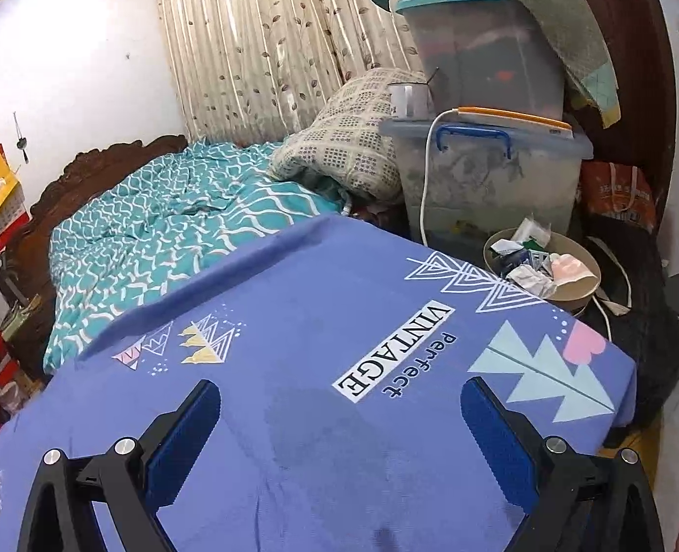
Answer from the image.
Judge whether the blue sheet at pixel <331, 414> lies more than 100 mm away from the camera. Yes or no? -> yes
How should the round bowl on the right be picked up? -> Grip it gently by the rim and keep it level so the loose items inside don't fall out.
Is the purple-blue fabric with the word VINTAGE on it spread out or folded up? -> It is spread out, with some wrinkles.
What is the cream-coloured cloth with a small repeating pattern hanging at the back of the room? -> A curtain
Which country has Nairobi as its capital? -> Kenya
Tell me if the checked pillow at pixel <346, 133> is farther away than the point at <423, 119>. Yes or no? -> yes
